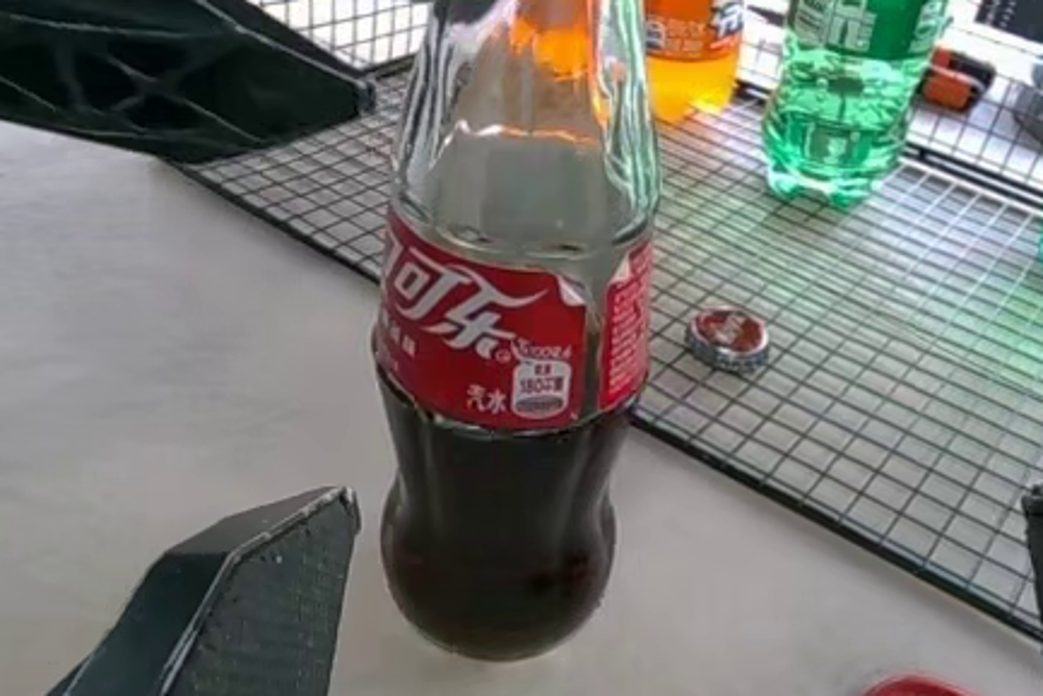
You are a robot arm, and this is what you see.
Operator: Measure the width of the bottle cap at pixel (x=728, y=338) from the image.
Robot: Around 2.7cm across.
